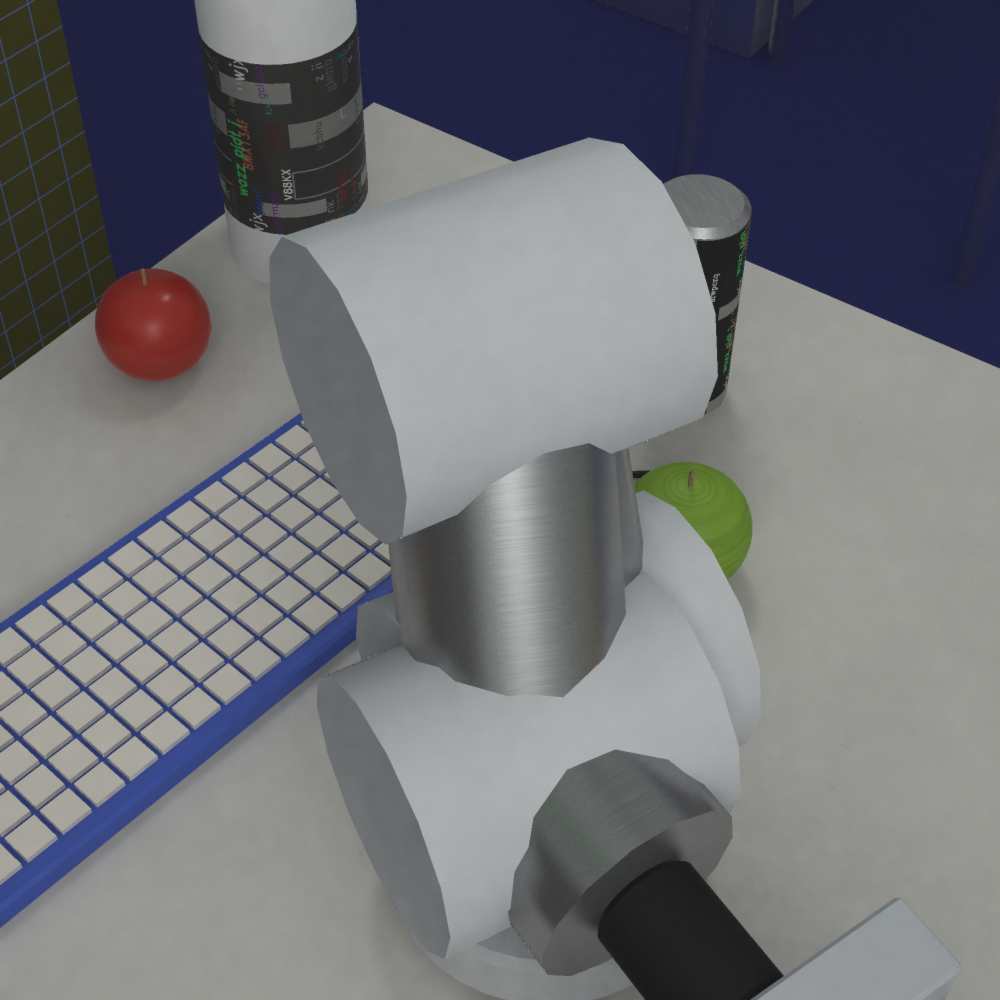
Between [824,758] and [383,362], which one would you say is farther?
[824,758]

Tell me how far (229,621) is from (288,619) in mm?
29

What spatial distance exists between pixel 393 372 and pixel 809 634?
386 millimetres

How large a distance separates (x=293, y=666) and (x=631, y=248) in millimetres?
336

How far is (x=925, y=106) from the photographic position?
7.800 ft

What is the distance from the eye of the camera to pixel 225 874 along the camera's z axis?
74.0 cm

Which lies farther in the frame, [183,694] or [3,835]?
[183,694]

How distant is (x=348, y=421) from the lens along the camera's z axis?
558 millimetres

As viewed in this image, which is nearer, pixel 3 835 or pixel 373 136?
pixel 3 835

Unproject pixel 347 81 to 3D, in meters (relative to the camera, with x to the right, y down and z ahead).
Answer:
(-0.085, -0.234, 0.935)

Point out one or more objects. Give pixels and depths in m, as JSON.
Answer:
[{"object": "keyboard", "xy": [171, 651], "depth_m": 0.803}]

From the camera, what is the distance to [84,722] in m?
0.78

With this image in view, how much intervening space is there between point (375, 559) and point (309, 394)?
0.26 metres

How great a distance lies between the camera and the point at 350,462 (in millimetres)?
575

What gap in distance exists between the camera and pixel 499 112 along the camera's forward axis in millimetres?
2364

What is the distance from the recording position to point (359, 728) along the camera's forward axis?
0.57m

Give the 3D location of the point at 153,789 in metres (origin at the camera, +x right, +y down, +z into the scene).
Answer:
(-0.157, 0.131, 0.756)

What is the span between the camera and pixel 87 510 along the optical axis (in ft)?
2.92
